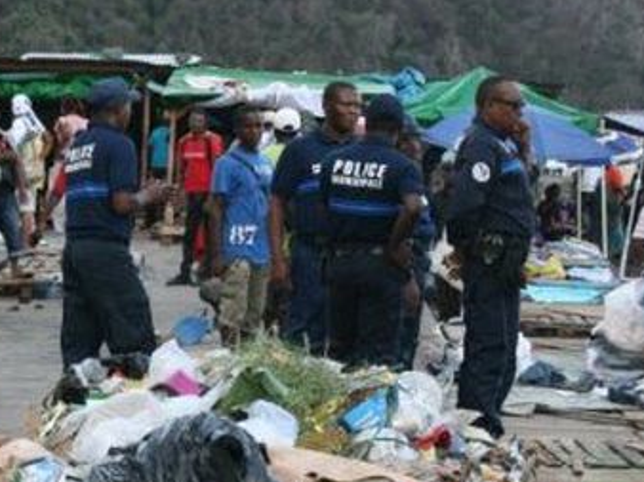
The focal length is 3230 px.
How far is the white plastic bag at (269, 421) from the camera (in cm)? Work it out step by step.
Edge pixels: (240, 424), (299, 424)
True span: about 23.7 cm
Span in pixels = 299 - 240 = 59 px
Depth = focal length * true span / span in pixels = 3230 * 23.7 / 59 = 1297.5 cm
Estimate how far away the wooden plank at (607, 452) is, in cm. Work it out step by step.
Edge pixels: (576, 440), (632, 467)
True span: about 30.9 cm
Span in pixels = sqrt((632 - 576)^2 + (467 - 440)^2) = 62 px
Depth = focal length * true span / span in pixels = 3230 * 30.9 / 62 = 1609.8 cm
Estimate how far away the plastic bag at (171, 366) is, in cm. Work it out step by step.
Edge pixels: (145, 380), (203, 380)
True span: about 26.9 cm
Span in pixels = 203 - 145 = 58 px
Depth = focal length * true span / span in pixels = 3230 * 26.9 / 58 = 1498.1 cm
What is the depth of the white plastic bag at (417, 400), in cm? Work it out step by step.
Edge pixels: (413, 370), (413, 437)
True span: about 30.0 cm
Span in pixels = 437 - 370 = 67 px
Depth = focal length * true span / span in pixels = 3230 * 30.0 / 67 = 1446.3 cm
